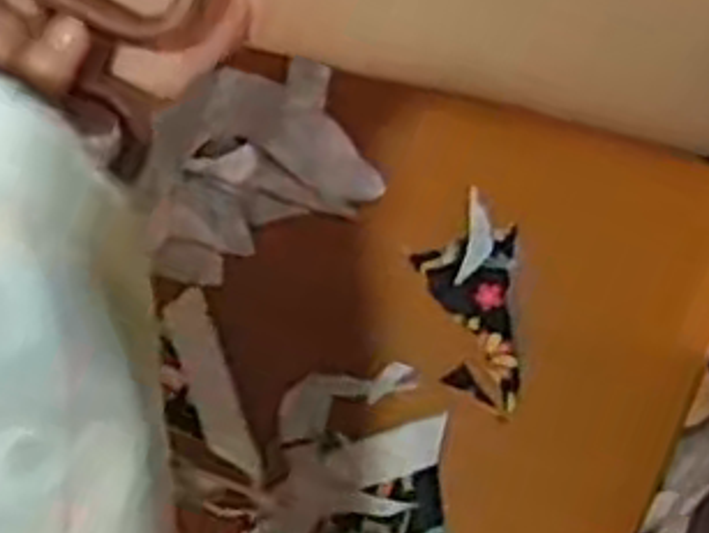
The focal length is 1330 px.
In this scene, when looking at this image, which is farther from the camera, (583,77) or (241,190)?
(241,190)

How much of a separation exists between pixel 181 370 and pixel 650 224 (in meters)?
0.221

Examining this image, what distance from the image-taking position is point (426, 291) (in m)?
0.620

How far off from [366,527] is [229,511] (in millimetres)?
60

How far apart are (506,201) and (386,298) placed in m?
0.071

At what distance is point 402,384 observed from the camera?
0.608m

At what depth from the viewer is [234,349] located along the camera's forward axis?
607 mm

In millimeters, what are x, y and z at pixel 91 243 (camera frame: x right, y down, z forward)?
(-59, -5, 293)

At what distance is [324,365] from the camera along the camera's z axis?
61.0 centimetres

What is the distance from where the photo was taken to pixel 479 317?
0.616 metres

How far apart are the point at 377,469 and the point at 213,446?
74 millimetres

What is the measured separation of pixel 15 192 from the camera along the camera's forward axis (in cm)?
27.3

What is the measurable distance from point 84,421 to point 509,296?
0.351 metres

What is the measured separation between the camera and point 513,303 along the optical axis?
617mm

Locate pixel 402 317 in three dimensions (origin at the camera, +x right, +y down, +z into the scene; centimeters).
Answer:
(2.2, 2.3, 61.8)

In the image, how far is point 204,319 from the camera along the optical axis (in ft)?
2.003

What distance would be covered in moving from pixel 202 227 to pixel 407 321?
0.105m

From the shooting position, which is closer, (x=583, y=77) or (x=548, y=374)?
(x=583, y=77)

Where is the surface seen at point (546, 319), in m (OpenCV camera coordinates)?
(0.086, 0.024, 0.614)

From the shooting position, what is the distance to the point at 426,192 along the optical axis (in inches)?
24.78
